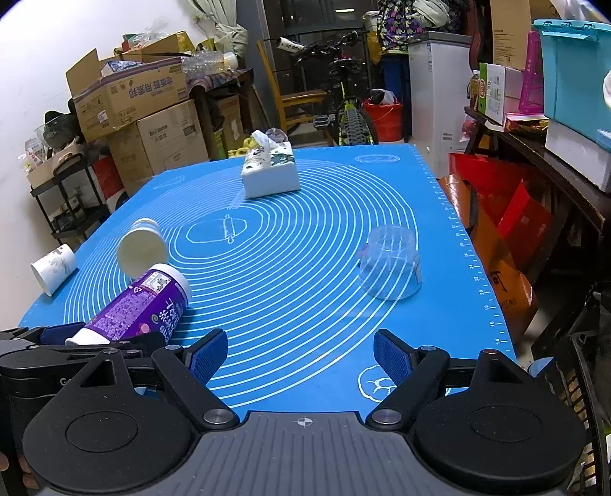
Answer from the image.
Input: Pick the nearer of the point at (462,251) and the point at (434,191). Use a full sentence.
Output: In the depth comparison of the point at (462,251) and the point at (434,191), the closer one is the point at (462,251).
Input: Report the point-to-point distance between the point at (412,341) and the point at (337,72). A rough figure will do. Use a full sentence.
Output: The Euclidean distance from the point at (412,341) to the point at (337,72) measures 104 cm.
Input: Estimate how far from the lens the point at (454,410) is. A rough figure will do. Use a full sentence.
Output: In this image, the depth of the point at (454,410) is roughly 5 cm.
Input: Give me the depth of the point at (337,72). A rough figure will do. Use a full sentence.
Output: Relative to the camera, the point at (337,72) sits at a depth of 88 cm.
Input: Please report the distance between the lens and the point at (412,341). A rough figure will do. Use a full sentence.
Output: The camera sees the point at (412,341) at a depth of 21 cm.
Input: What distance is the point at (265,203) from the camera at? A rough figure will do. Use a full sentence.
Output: The picture puts the point at (265,203) at a depth of 44 cm.
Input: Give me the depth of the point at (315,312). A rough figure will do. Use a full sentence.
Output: In camera coordinates, the point at (315,312) has a depth of 26 cm.
